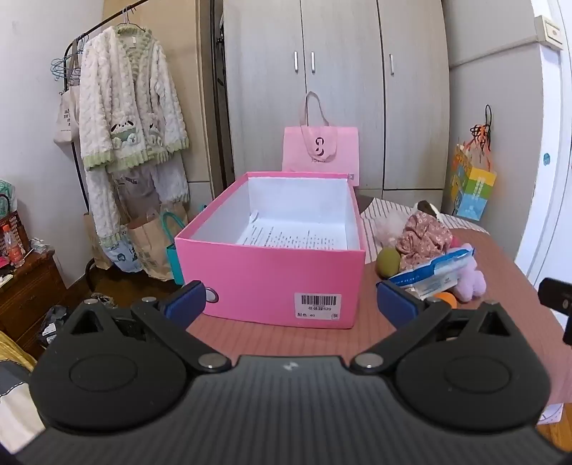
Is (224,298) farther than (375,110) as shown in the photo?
No

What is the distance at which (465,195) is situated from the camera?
30.66 inches

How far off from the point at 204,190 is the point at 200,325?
117.1 cm

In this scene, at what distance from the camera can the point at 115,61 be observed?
75.1 centimetres

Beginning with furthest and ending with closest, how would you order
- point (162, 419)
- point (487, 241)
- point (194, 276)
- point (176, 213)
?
point (176, 213) → point (487, 241) → point (194, 276) → point (162, 419)

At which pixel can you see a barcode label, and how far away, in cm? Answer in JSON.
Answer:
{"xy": [317, 304], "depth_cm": 27.3}

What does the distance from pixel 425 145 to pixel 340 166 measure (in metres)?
0.469

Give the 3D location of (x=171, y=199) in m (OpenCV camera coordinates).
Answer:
(-0.607, -0.111, 1.291)

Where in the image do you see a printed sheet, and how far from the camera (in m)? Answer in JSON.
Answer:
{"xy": [297, 238], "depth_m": 0.490}

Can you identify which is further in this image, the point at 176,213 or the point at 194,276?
the point at 176,213

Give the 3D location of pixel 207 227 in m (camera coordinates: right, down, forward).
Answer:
(-0.111, 0.009, 0.355)

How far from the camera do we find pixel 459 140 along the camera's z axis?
1.008 metres

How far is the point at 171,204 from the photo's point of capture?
4.155 ft

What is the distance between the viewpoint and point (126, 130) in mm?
869

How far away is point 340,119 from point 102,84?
100.2 centimetres

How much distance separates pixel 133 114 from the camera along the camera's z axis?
2.917 ft

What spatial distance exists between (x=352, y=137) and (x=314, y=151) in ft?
0.547

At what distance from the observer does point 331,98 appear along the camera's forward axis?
105.8cm

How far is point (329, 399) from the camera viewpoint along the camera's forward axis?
0.157ft
